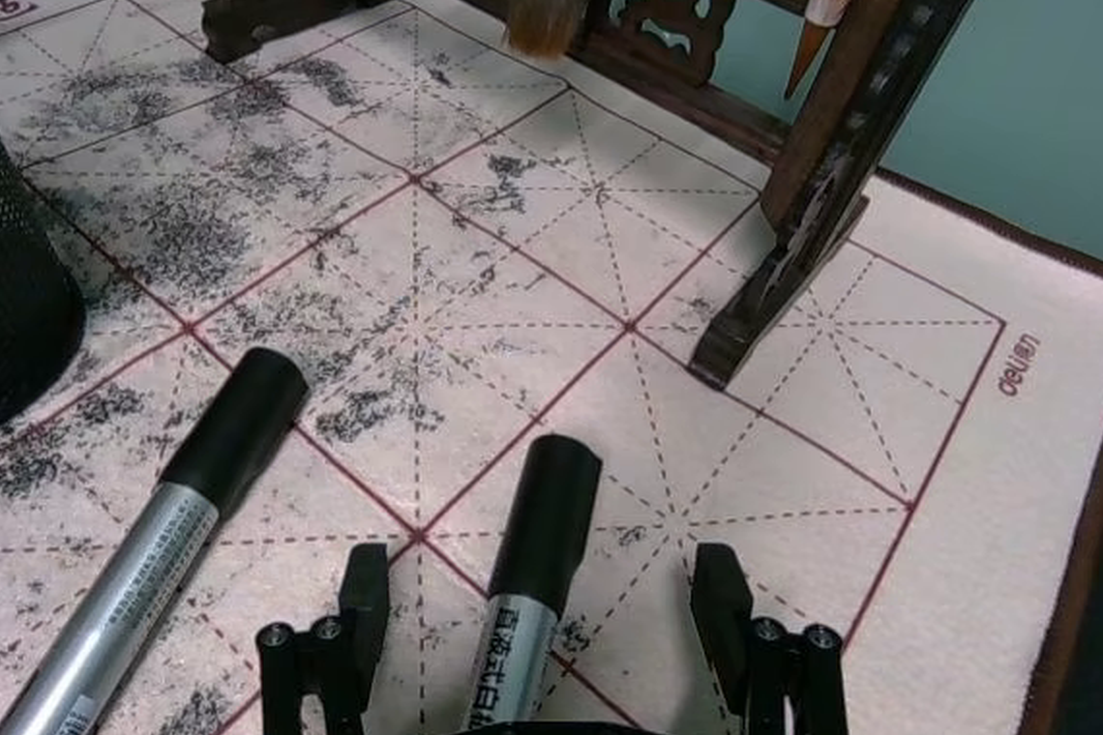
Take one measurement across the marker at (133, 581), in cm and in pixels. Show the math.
True size ≈ 1.5 cm
Opposite edges: (109, 565), (167, 603)
Apparent size = √((167 − 109)² + (603 − 565)²) = 69 px
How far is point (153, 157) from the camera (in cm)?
28.3
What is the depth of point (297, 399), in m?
0.21
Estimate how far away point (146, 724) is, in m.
0.16
